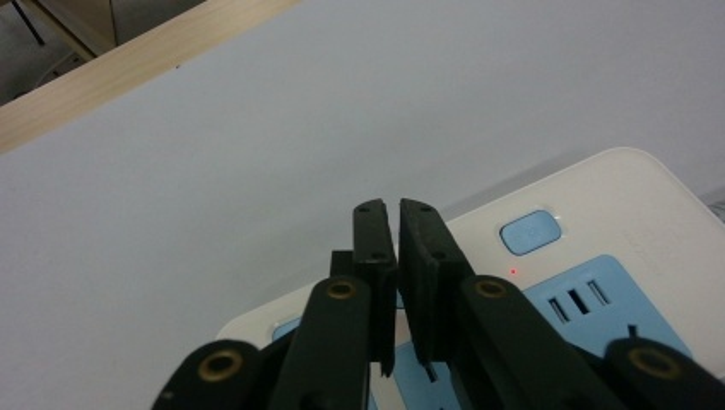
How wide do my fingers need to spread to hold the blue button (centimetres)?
About 1.1 cm

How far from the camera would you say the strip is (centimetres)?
About 11.8 cm

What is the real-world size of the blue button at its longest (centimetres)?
About 1.9 cm

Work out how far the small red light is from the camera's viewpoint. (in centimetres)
About 11.8 cm

